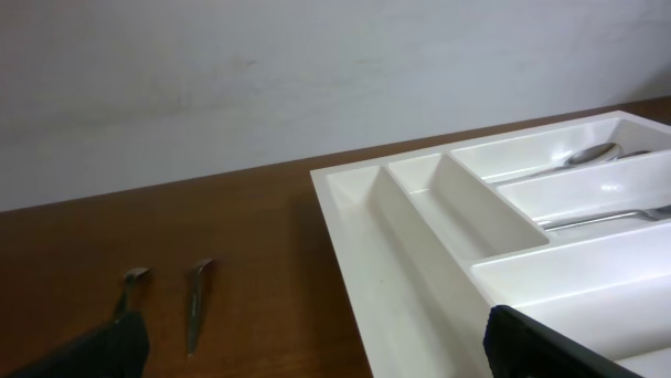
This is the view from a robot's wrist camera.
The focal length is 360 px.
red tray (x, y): not in this picture
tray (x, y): 384,265
